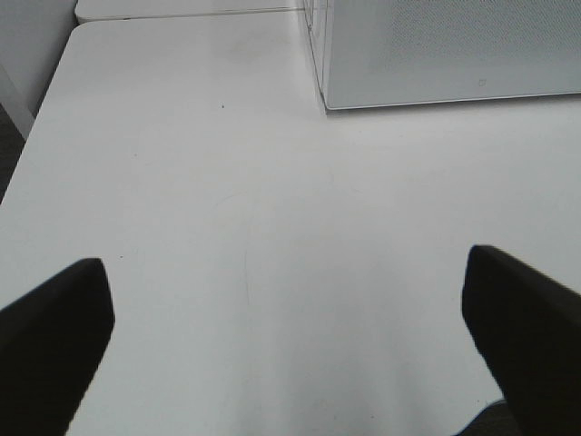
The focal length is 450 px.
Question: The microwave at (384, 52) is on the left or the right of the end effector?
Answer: right

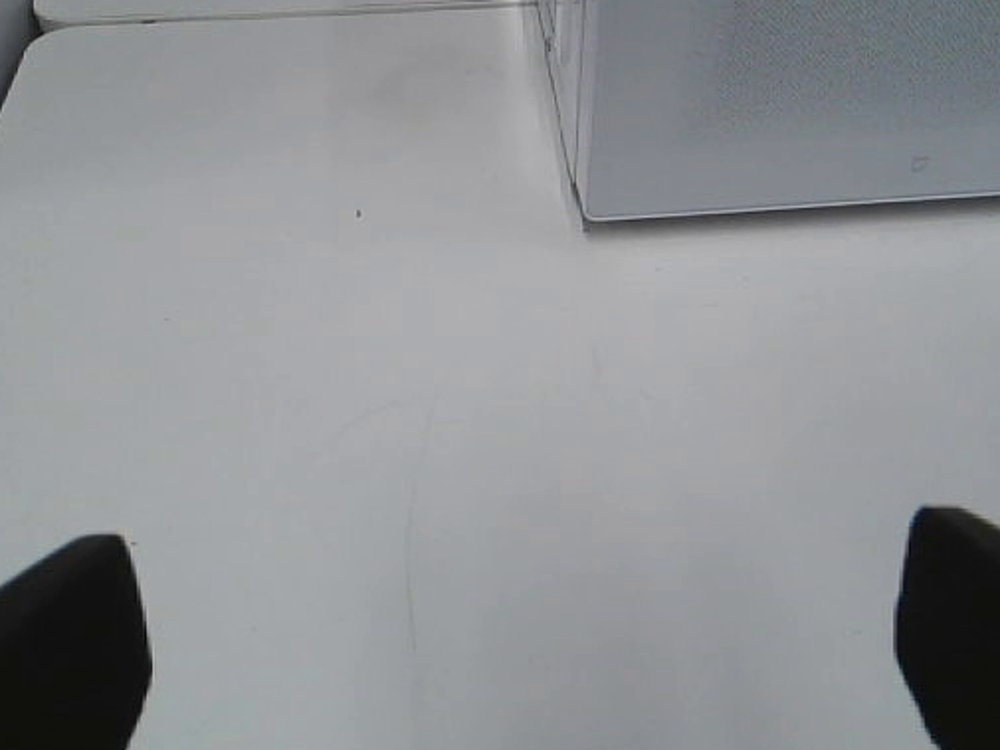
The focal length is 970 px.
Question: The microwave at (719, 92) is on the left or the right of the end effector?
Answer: right

